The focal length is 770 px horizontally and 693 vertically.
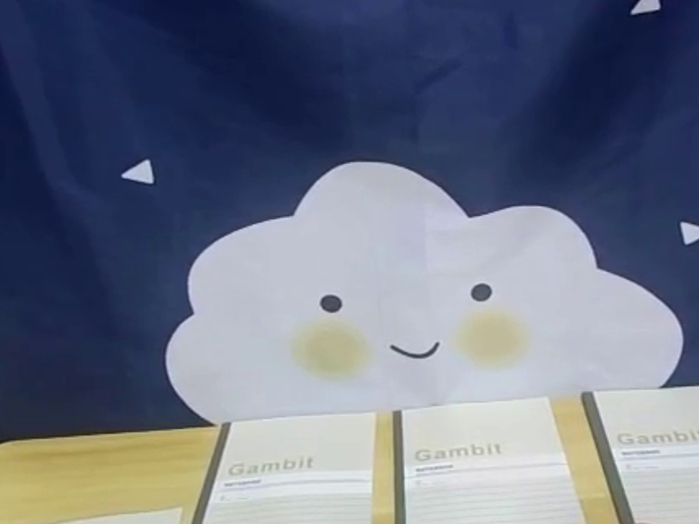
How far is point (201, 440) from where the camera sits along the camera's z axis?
0.70 meters

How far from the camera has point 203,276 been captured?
666mm

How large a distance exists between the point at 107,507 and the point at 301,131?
0.37 meters

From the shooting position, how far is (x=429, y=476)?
1.999ft

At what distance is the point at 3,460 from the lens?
2.383ft

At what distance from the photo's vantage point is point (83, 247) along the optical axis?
0.65 meters

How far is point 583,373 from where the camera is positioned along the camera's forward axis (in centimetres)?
67.3

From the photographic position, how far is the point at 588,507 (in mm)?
555

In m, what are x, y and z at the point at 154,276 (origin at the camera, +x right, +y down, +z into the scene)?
(-0.160, 0.016, 0.662)

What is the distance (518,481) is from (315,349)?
21.9 centimetres

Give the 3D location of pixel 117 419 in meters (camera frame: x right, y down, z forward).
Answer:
(-0.216, 0.165, 0.731)

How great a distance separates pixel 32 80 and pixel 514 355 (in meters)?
0.44

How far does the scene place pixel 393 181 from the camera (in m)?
0.60

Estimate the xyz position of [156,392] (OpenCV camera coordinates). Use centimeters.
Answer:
(-17.6, 13.5, 71.6)

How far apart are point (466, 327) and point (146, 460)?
1.026 ft

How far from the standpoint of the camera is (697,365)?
2.158ft
